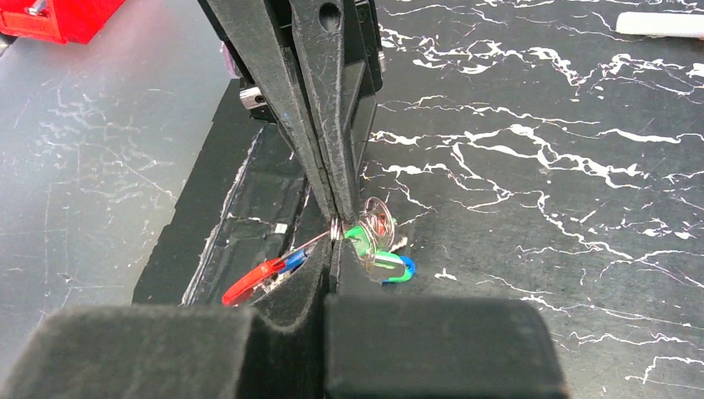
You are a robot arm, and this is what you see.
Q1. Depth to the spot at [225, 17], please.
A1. 12.9 cm.

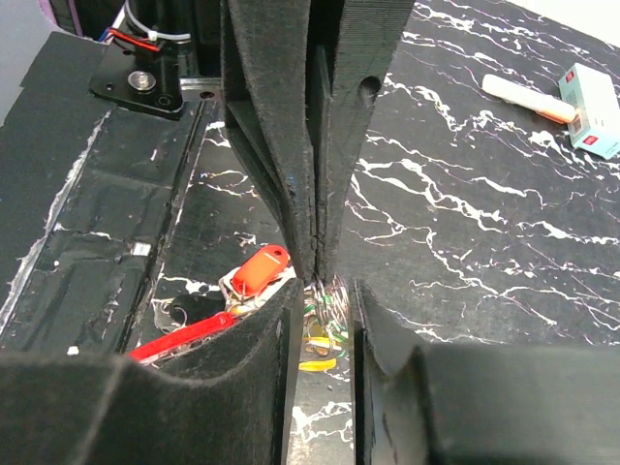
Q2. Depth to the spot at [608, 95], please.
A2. 48.1 cm.

